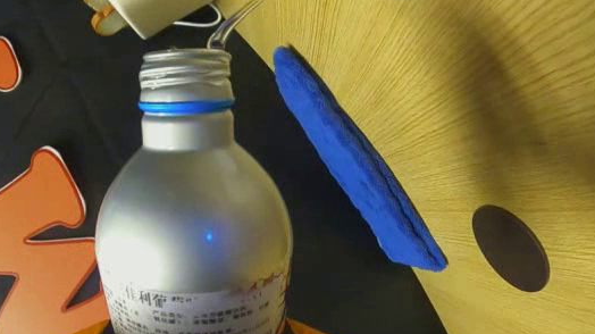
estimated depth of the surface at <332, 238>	50.8 cm
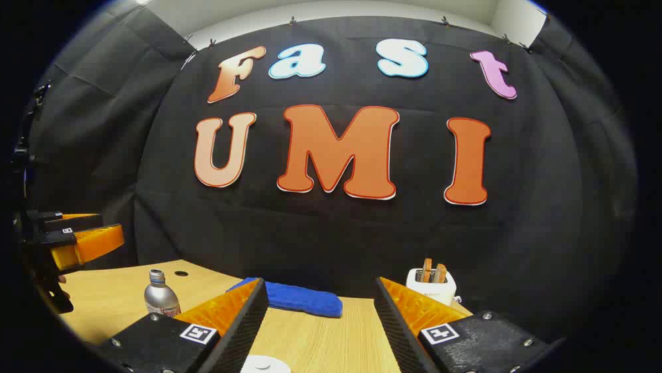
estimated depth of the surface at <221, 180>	74.1 cm
